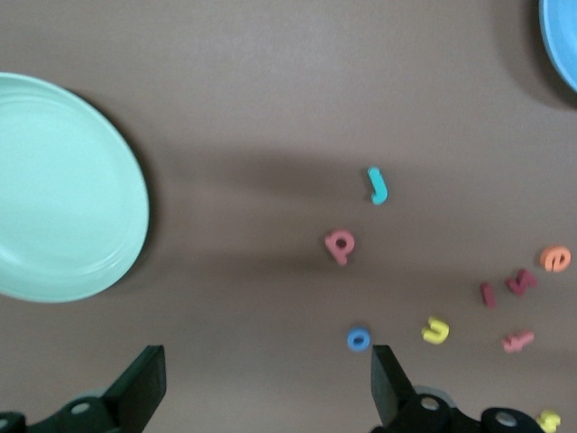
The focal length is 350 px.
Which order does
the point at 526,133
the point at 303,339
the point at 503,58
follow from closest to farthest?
1. the point at 503,58
2. the point at 526,133
3. the point at 303,339

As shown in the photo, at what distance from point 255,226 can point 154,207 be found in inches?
3.75

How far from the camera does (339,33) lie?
0.284m

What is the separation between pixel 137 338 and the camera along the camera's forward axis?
0.368 m

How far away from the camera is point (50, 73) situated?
286 millimetres

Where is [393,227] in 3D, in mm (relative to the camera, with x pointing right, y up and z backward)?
(99, -7, -338)

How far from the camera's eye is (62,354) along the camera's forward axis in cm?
37.2

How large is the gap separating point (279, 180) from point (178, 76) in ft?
0.403

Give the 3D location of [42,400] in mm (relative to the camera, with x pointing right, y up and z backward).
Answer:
(-279, -202, -390)

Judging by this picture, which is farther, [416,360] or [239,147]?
[416,360]

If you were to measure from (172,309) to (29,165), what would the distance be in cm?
18.4

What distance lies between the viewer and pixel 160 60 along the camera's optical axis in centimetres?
28.6

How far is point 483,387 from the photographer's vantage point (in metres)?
0.403

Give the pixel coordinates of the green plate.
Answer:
[64, 189]

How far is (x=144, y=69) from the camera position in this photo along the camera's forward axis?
0.944 feet

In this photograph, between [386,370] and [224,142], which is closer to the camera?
[386,370]

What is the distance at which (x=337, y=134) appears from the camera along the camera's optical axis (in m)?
0.309

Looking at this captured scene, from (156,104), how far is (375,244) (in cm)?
23.7
